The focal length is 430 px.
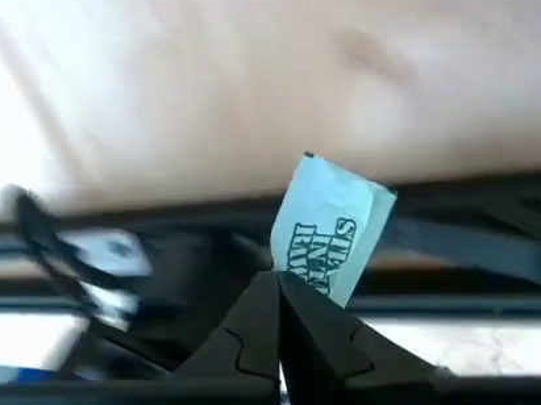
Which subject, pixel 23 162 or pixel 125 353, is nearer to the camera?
pixel 125 353

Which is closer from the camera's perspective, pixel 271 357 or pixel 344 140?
pixel 271 357

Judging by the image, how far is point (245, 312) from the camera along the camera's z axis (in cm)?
8.0

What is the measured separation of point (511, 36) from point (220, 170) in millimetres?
131

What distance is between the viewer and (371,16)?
6.28 inches

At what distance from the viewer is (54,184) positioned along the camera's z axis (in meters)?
0.240

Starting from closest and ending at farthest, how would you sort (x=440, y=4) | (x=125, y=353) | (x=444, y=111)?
(x=125, y=353), (x=440, y=4), (x=444, y=111)

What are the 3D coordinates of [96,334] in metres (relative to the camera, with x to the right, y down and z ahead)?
(-0.055, 0.042, 0.128)

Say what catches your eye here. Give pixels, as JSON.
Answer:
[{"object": "pale green packet", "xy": [332, 237]}]

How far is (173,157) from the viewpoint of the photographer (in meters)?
0.214

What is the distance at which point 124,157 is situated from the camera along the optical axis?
0.219 m

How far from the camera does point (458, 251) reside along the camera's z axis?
198 mm

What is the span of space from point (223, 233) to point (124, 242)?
0.244 ft

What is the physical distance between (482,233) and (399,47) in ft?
0.283

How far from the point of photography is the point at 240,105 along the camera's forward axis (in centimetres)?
19.1

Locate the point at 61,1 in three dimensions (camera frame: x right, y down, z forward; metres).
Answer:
(-0.088, -0.084, 0.172)

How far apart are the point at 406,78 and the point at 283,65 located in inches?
1.90

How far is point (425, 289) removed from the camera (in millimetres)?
236
